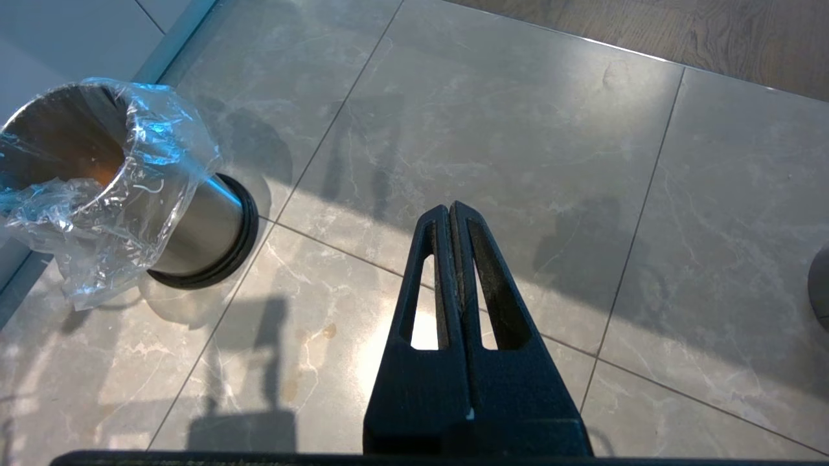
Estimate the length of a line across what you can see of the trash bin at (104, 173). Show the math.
Physical size ~ 32.9 cm
Opposite edges: (51, 91), (177, 287)
Apparent size = sqrt((177 - 51)**2 + (287 - 91)**2) = 233 px
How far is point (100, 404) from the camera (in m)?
0.66
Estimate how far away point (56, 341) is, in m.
0.70
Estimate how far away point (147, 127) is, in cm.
49.6
